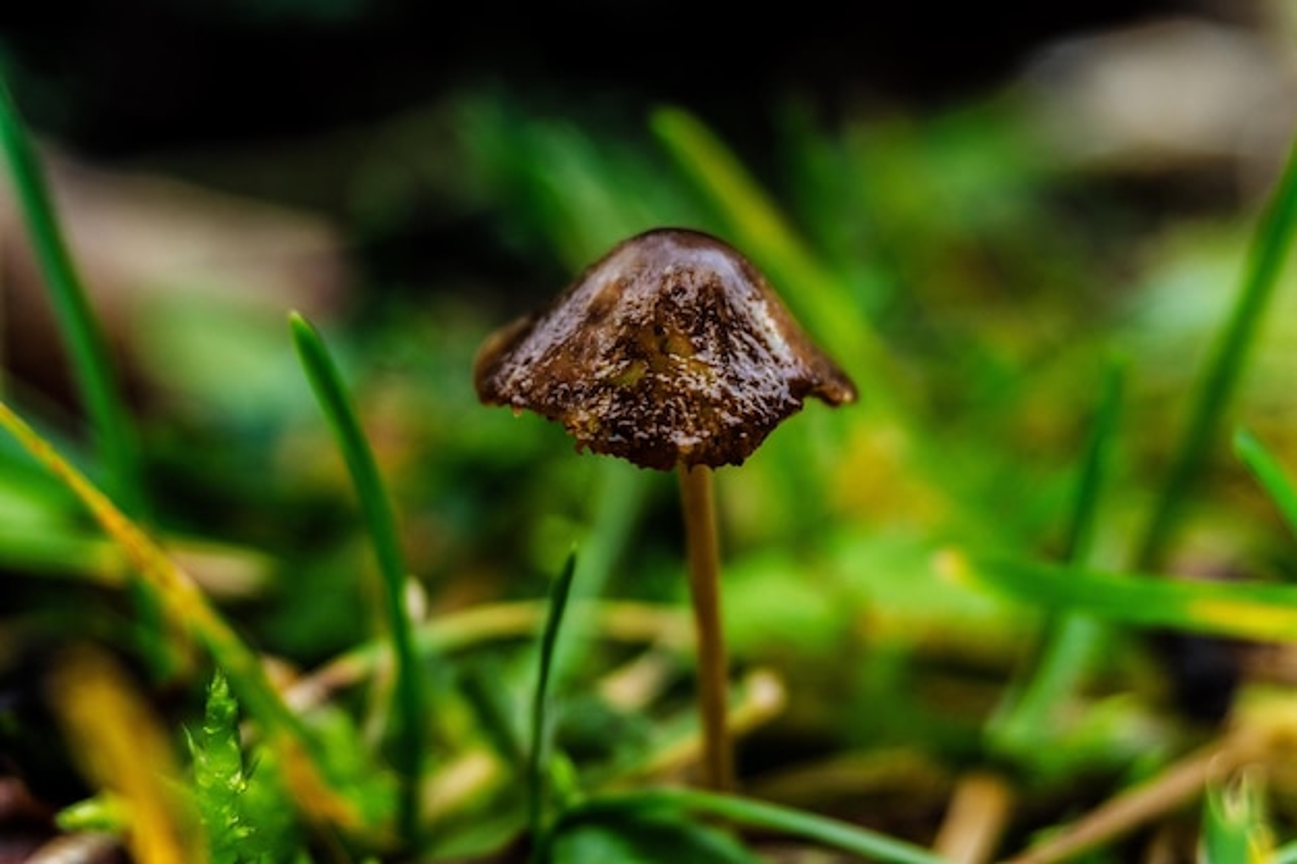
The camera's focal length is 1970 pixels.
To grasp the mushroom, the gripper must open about 2.2 cm.
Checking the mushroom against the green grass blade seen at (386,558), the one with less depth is the mushroom.
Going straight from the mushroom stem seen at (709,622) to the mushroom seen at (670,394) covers 2.4 cm.
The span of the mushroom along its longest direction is 3.6 cm.
